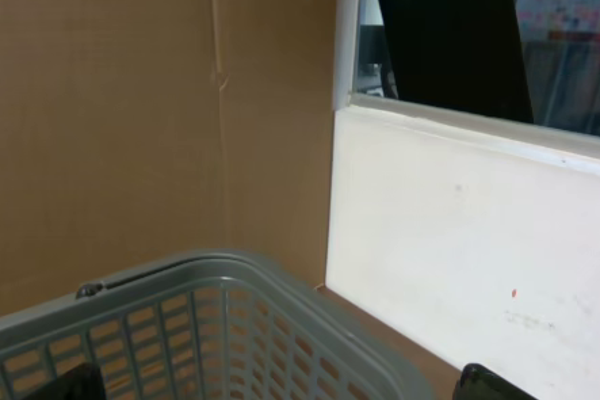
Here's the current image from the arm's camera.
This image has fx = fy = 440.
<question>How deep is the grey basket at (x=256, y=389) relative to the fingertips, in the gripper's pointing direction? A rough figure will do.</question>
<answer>Looks like 12 in.</answer>
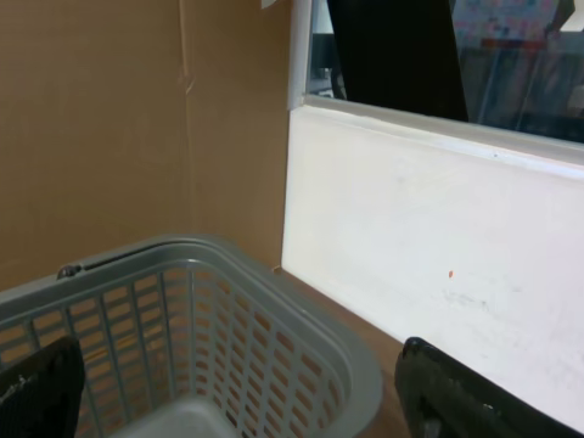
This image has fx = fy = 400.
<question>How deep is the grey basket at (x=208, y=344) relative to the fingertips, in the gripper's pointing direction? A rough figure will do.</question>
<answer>Looks like 12 in.</answer>
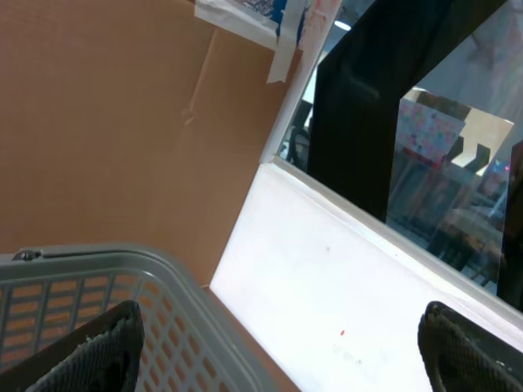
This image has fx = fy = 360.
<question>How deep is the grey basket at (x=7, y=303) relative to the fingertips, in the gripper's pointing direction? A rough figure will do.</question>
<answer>Looks like 8 in.</answer>
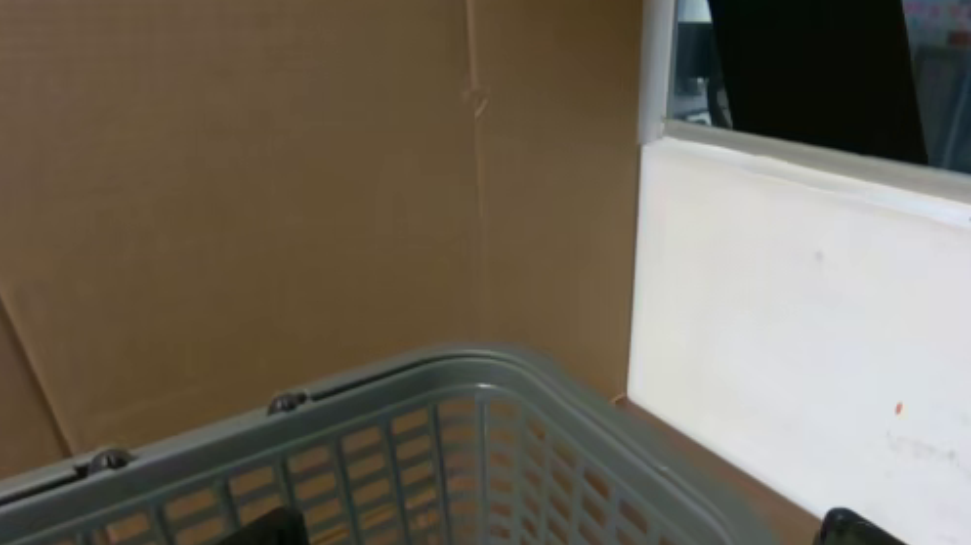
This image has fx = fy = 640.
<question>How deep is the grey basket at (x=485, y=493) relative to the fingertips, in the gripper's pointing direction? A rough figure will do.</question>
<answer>Looks like 12 in.</answer>
